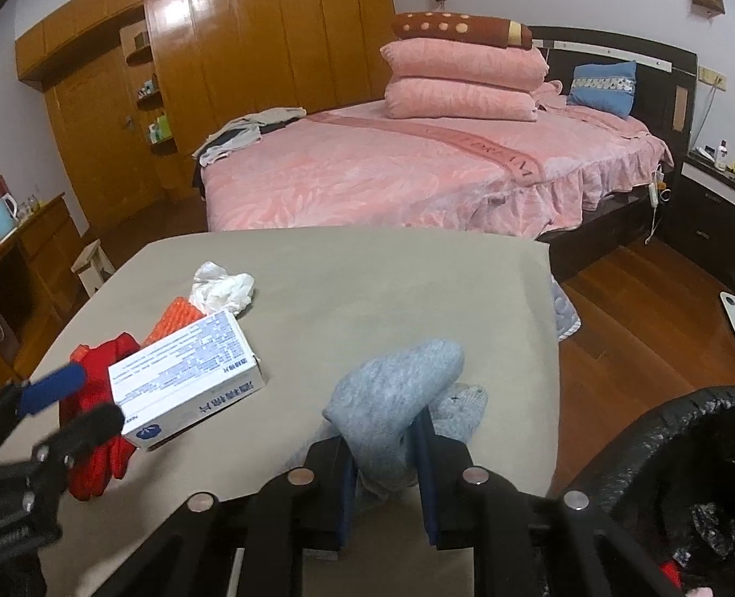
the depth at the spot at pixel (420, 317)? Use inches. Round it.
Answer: 10 inches.
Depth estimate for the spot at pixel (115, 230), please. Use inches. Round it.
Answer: 106 inches.
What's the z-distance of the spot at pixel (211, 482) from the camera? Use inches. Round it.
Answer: 6 inches.
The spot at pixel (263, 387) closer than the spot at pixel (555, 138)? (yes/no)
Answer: Yes.
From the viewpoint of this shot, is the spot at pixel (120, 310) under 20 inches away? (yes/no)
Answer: Yes.
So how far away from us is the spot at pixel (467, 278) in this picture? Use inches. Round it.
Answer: 11 inches.
